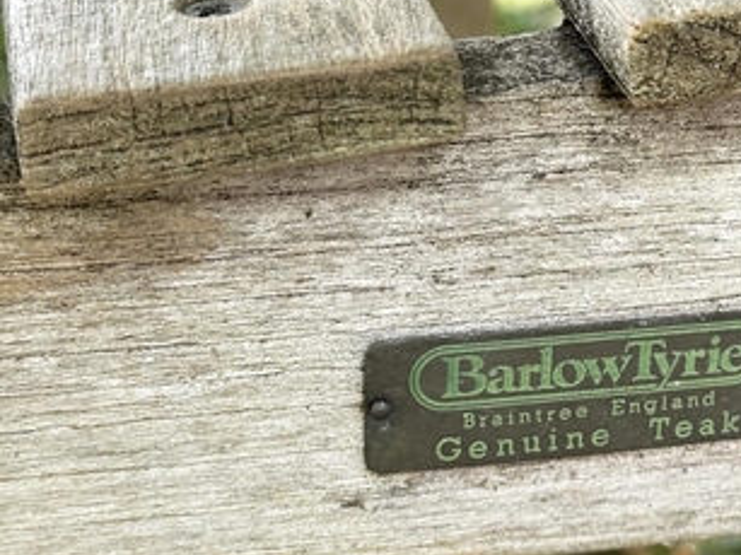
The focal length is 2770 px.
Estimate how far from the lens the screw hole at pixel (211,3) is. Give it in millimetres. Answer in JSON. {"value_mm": 391}
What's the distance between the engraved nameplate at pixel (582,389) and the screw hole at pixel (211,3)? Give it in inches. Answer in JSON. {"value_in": 3.3}
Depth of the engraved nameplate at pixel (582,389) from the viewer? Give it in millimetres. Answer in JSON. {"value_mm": 421}
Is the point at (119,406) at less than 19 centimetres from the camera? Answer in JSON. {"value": false}
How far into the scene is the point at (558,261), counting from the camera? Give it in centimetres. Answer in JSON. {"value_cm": 41.1}
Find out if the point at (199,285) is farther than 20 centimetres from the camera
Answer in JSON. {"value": true}
